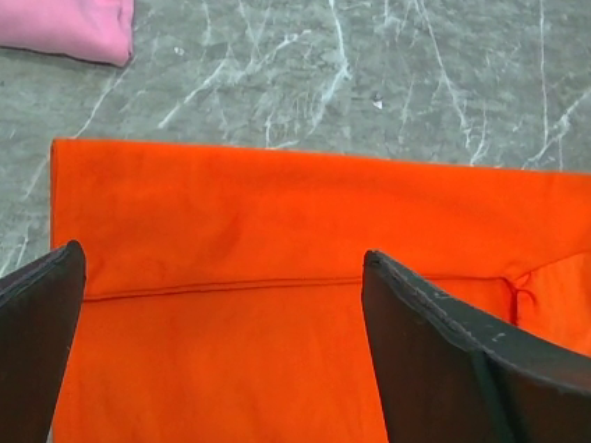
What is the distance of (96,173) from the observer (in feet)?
1.11

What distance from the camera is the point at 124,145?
1.153ft

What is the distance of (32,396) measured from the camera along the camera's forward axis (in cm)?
11.1

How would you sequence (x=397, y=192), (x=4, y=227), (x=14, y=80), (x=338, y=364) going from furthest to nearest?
1. (x=397, y=192)
2. (x=338, y=364)
3. (x=14, y=80)
4. (x=4, y=227)

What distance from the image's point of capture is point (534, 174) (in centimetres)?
52.7

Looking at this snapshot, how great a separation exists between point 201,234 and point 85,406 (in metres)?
0.13

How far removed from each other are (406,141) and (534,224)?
142mm

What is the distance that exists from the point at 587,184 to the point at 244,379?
0.40m

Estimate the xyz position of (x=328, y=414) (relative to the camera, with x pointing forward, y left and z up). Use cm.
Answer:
(37.5, -2.1, -12.9)

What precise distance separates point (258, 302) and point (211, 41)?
0.668ft

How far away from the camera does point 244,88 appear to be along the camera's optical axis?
416mm

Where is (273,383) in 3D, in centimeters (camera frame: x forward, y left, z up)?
(36.2, 1.5, -10.6)

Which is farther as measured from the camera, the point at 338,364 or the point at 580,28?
the point at 580,28

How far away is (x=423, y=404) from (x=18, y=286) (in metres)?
0.08

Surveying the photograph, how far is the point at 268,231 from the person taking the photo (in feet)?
1.27

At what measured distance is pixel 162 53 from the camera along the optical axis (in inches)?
15.40

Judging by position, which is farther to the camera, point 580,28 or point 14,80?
point 580,28

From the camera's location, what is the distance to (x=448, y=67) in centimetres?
52.6

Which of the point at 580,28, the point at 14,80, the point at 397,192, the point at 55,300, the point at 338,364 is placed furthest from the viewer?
the point at 580,28

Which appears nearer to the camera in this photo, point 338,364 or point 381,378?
point 381,378

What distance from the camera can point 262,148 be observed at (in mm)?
409

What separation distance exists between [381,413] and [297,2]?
1.101ft

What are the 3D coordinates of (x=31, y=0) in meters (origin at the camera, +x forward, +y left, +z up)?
(0.316, 0.163, 0.137)
